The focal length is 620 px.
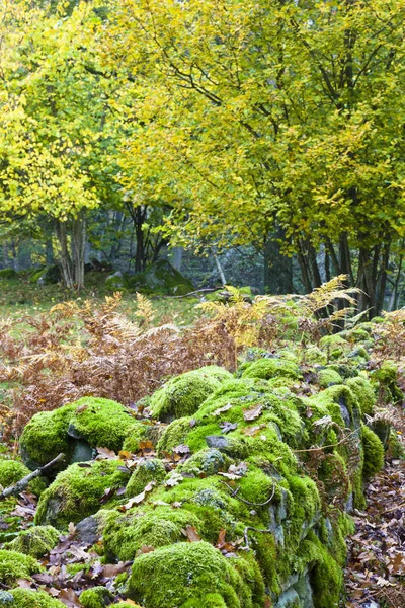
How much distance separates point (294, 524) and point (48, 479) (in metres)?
2.11

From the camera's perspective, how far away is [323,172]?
11.1m

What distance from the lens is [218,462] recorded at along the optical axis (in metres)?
3.45

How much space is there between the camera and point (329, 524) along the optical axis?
4.22 m

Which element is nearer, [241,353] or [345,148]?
[241,353]

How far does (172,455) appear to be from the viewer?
3850 millimetres

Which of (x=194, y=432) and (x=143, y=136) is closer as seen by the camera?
(x=194, y=432)

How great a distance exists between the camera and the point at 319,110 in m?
12.3

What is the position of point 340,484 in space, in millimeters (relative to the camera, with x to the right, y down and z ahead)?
(975, 1275, 4371)

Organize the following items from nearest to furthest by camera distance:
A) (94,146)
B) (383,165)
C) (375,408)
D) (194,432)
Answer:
(194,432) → (375,408) → (383,165) → (94,146)

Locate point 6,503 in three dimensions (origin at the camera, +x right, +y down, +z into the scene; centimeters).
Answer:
(-136, 138, 430)

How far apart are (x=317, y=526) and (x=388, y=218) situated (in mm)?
8291

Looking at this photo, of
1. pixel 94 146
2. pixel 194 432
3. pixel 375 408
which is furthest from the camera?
pixel 94 146

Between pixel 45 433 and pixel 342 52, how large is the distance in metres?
9.64

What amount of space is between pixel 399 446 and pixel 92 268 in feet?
69.1

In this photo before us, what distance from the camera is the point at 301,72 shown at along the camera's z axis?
11641mm

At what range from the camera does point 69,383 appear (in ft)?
19.8

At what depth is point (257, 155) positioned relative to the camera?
39.0 feet

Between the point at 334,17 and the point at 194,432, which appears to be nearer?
the point at 194,432

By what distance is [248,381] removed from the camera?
15.1ft

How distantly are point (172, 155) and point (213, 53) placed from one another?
6.68 feet

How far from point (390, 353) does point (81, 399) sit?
4967 mm

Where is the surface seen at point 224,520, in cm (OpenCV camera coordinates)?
(11, 107, 307)
